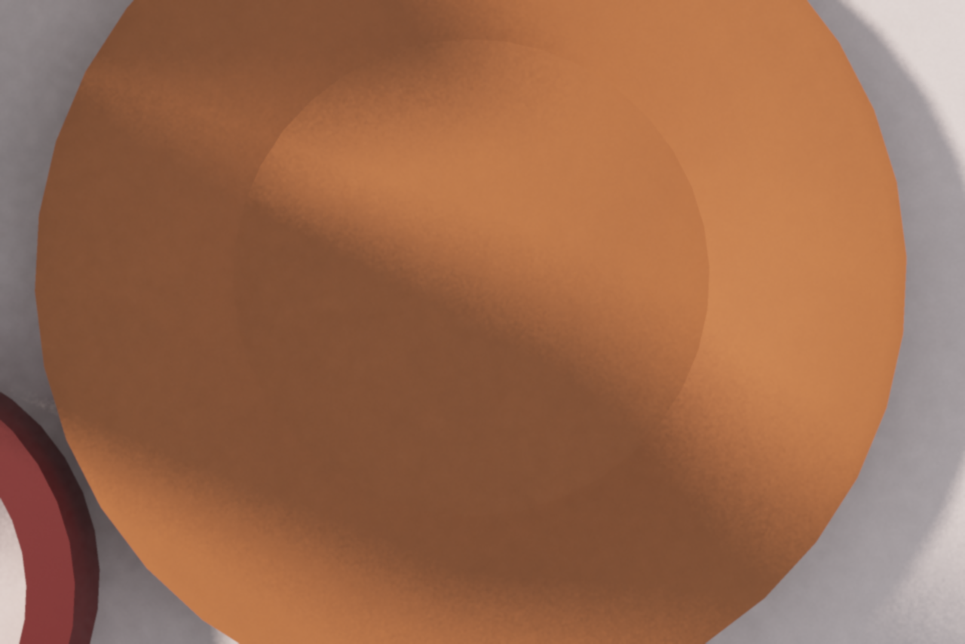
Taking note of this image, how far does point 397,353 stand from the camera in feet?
1.27

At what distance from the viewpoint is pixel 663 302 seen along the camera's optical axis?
38.8 centimetres

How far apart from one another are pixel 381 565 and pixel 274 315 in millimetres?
56

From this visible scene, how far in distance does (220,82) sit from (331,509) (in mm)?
91

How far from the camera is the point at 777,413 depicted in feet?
1.25

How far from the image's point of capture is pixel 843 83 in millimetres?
375

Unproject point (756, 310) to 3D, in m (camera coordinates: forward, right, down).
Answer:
(0.383, 0.056, -0.002)

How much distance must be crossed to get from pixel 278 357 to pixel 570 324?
2.41 inches

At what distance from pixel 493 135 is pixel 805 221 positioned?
67 millimetres

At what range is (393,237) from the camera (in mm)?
388

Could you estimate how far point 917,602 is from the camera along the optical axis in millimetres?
391

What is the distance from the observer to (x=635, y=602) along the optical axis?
377mm

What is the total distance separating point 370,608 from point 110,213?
0.315ft

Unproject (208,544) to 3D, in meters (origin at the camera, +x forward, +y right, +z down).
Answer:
(0.377, -0.055, 0.045)

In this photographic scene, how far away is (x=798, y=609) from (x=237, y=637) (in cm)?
11.7

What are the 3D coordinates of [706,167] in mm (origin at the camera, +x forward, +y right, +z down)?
(386, 47, -32)

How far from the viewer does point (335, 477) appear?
38.7 cm

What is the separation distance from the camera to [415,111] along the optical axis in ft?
1.27
